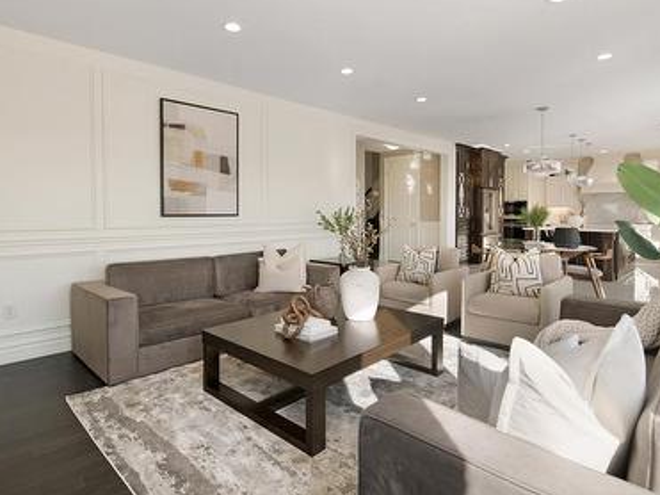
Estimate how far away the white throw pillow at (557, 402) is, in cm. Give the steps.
Edge pixels: (502, 394), (619, 444)
Real size ≈ 29.9 cm
Apparent size = √((619 − 502)² + (444 − 394)²) = 127 px
Focal length ≈ 400 px
Distance from the camera = focal length × real size / apparent size = 400 × 29.9 / 127 = 94.2 cm
